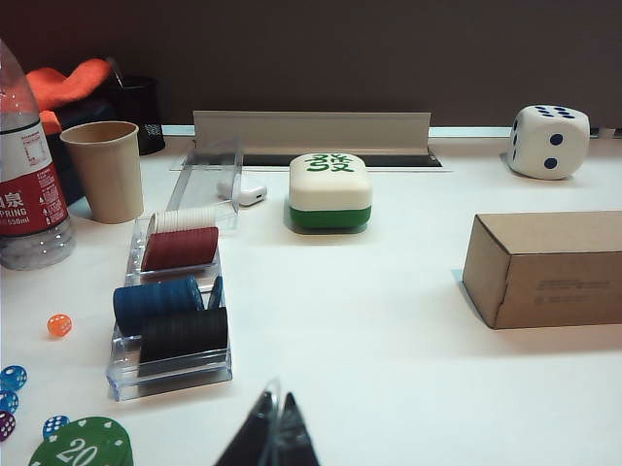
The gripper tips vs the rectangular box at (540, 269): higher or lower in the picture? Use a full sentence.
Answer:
The gripper tips are lower in the picture.
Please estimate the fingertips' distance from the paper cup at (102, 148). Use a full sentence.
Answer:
The gap between the jaw tips and the paper cup at (102, 148) is about 16.3in.
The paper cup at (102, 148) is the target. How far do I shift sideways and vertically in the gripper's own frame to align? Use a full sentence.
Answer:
To line the gripper up with the paper cup at (102, 148) in its own frame, it should move 8.1in left and 2.3in down.
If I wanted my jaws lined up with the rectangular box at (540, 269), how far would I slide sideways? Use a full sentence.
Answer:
To line the gripper up with the rectangular box at (540, 269), it needs to move 6.5in right.
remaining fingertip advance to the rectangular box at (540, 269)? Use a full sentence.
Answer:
Moving straight along its axis, the tool tip reaches the level of the rectangular box at (540, 269) after 7.9in.
